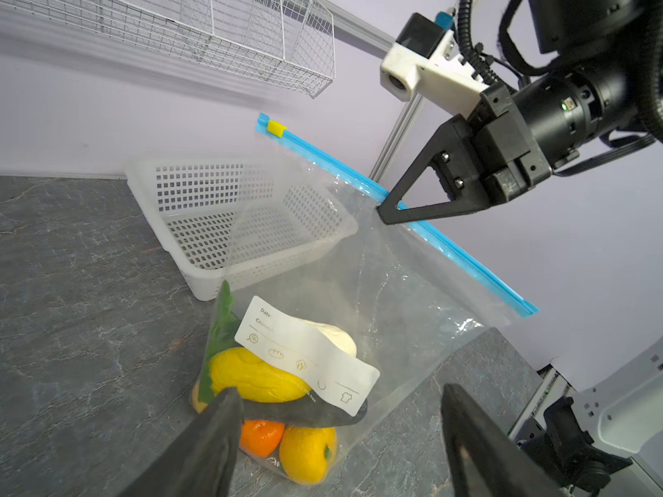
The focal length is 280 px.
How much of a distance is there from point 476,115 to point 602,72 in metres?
0.081

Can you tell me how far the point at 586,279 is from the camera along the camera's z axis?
24.40 inches

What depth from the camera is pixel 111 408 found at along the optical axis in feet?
1.024

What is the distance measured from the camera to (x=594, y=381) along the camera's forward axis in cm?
63.3

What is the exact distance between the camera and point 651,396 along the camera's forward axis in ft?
1.043

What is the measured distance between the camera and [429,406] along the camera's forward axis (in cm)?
47.0

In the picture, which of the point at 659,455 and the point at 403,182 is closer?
the point at 403,182

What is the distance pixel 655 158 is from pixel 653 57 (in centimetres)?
55.8

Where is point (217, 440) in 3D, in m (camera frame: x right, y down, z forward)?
(-0.033, 0.052, 0.082)

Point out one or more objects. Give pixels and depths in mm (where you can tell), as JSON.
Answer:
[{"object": "yellow slider", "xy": [276, 127], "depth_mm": 216}, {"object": "white perforated basket", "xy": [235, 215]}, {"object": "blue zipper", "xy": [449, 245], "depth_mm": 224}]

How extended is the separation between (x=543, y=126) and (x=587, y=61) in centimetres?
5.0

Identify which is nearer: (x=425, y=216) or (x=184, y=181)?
(x=425, y=216)

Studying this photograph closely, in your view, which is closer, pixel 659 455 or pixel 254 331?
pixel 254 331

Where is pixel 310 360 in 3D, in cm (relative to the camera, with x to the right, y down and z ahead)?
(-1.8, 8.9, 23.8)

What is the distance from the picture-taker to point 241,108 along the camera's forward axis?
63.0 centimetres

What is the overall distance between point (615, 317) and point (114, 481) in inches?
34.79

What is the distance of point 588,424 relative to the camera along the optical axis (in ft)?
1.211

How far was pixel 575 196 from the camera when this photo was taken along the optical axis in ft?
2.014
